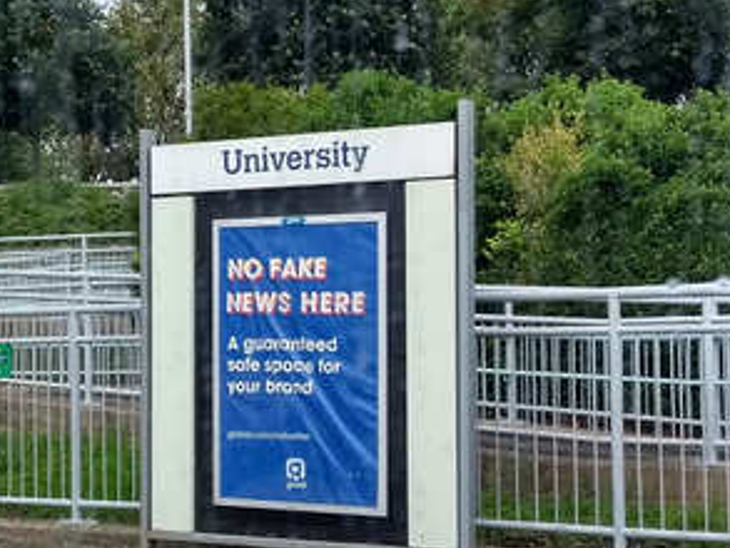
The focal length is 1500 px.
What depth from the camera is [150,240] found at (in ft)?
28.9

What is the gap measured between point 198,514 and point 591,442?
2266 millimetres

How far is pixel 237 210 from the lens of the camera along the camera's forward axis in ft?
27.8

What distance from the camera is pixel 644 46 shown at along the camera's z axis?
3249 cm

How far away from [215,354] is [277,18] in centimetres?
2969

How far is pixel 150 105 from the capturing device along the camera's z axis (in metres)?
47.2

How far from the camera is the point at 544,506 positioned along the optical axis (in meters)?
8.20

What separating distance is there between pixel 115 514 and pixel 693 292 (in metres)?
3.95

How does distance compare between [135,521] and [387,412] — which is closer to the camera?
[387,412]

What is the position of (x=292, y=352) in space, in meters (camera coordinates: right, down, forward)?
(-0.40, 0.43, 8.22)

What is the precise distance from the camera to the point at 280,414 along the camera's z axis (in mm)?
8226

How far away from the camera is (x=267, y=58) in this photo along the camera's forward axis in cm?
3778

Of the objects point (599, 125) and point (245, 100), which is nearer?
point (599, 125)

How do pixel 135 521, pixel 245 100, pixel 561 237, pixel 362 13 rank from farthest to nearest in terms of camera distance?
1. pixel 362 13
2. pixel 245 100
3. pixel 561 237
4. pixel 135 521

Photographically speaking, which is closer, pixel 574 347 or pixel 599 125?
pixel 574 347

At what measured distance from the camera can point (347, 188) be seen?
8.11 metres

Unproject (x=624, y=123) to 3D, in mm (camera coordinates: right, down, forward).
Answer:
(3296, -1913, 19121)

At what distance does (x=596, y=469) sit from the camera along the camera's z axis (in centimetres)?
798

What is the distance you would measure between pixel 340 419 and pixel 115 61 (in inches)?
1564

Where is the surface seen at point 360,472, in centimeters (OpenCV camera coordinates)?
(-3, 106, 794)

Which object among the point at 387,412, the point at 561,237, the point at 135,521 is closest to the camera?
the point at 387,412

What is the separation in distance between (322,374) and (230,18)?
101 ft

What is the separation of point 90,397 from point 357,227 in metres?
2.58
